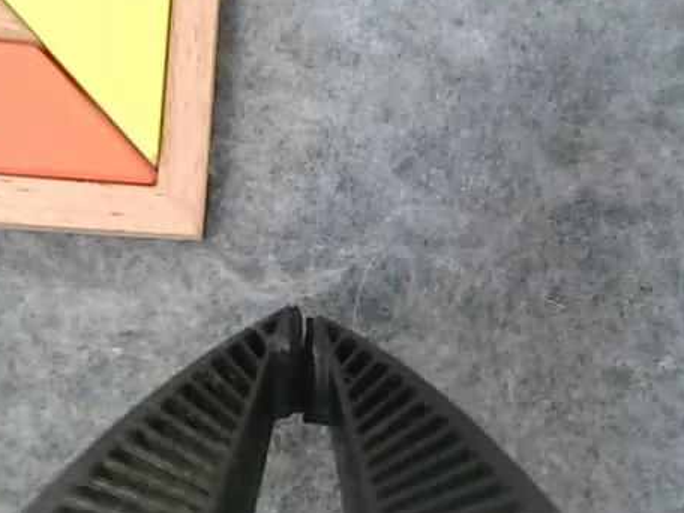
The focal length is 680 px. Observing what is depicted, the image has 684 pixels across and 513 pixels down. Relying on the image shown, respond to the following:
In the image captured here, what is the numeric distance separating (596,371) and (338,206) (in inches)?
2.65

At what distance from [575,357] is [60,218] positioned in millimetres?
111

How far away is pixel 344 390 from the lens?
0.349 ft

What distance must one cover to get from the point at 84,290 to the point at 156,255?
0.015 m

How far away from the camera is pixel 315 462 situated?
0.137 meters

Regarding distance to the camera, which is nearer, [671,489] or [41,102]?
[41,102]

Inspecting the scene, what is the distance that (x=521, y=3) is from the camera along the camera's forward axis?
6.17 inches

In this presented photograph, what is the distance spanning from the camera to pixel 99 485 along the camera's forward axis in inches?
3.39

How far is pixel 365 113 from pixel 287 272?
3.9 cm

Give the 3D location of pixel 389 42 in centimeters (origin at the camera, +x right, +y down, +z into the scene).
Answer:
(1.1, -4.8, 15.0)

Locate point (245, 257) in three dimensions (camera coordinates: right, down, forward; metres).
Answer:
(-0.020, 0.000, 0.141)

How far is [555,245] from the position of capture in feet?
0.503

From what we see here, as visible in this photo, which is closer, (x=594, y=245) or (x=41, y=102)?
(x=41, y=102)

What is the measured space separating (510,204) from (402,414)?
0.069 meters

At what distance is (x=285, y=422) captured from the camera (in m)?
0.136

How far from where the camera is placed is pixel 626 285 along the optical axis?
15.6 cm

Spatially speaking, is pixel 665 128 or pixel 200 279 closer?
pixel 200 279

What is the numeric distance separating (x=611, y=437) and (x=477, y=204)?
0.190 ft

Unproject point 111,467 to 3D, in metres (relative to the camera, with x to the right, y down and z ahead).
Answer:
(-0.029, 0.027, 0.089)

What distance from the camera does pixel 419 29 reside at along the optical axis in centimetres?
15.2

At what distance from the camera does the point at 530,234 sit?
0.500 feet
